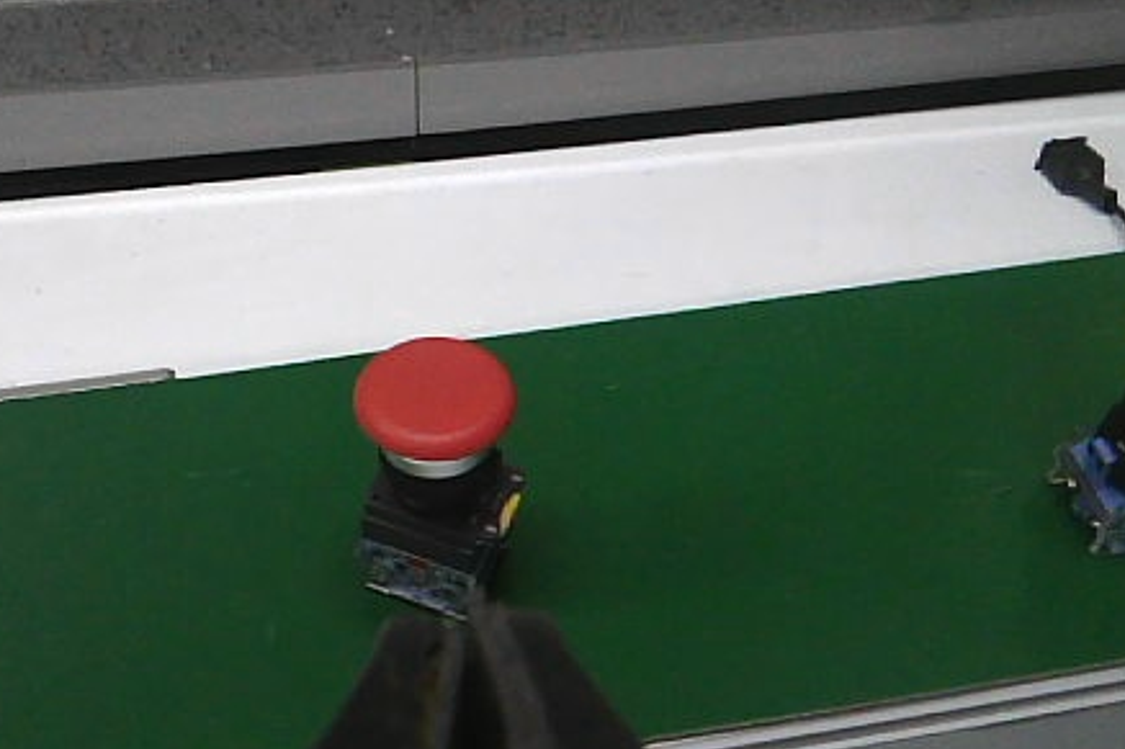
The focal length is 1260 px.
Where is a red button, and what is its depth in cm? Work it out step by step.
Position in the image: (436, 400)
Opposite edges: (356, 398), (516, 398)
Apparent size = 516 - 356 = 160 px
Actual size: about 3.8 cm
Depth = focal length * actual size / apparent size = 1260 * 3.8 / 160 = 29.9 cm
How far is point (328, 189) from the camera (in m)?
0.571
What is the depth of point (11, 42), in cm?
50.9
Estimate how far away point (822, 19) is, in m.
0.553
